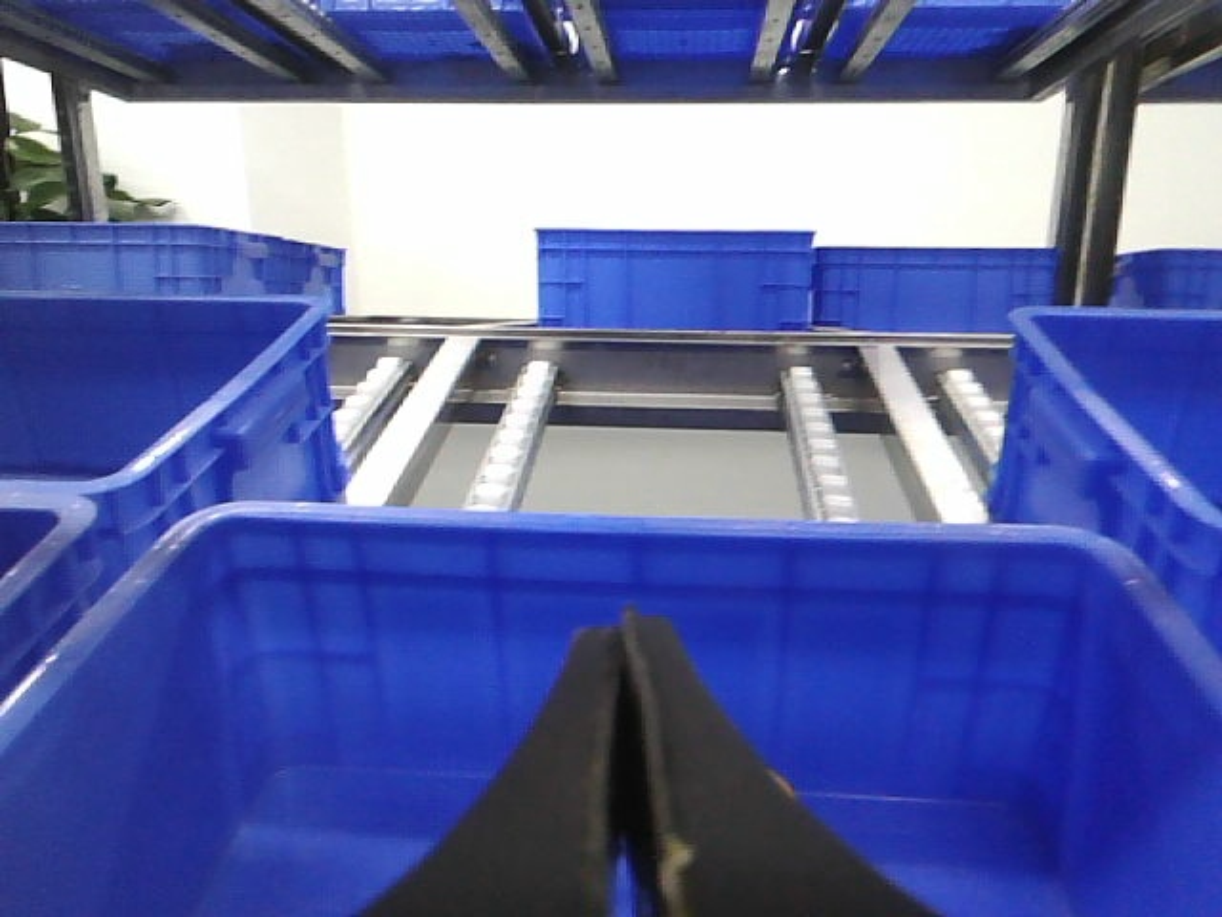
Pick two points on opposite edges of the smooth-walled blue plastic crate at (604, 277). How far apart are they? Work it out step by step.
Real span ≈ 39.2 cm
Opposite edges: (538, 278), (808, 281)
Span in pixels = sqrt((808 - 538)^2 + (281 - 278)^2) = 270 px
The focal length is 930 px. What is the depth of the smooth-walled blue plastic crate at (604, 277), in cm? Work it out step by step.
Depth = focal length * real span / span in pixels = 930 * 39.2 / 270 = 135.0 cm
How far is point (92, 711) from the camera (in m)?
0.350
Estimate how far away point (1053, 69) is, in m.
1.641
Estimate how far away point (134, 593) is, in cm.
38.3
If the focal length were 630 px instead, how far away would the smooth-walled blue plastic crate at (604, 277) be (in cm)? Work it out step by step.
Depth = focal length * real span / span in pixels = 630 * 39.2 / 270 = 91.5 cm
